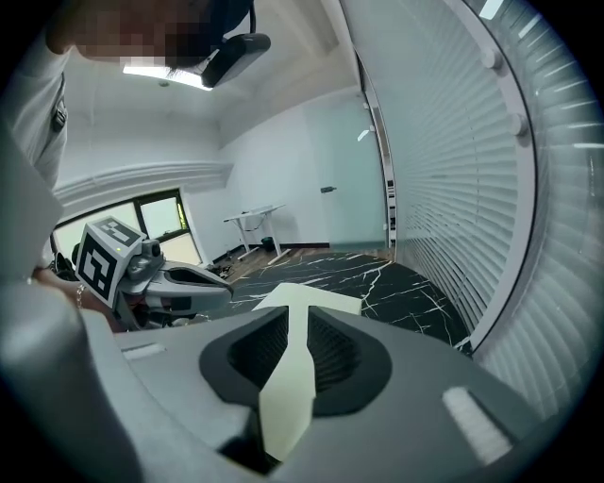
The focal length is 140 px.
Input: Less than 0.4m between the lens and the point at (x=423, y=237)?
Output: nope
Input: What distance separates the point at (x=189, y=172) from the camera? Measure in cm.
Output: 234.6cm
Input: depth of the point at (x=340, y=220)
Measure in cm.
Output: 213.1cm
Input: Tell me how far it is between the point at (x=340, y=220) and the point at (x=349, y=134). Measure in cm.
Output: 124.3cm
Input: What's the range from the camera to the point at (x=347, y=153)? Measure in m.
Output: 1.748m
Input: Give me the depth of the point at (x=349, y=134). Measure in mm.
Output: 1643mm
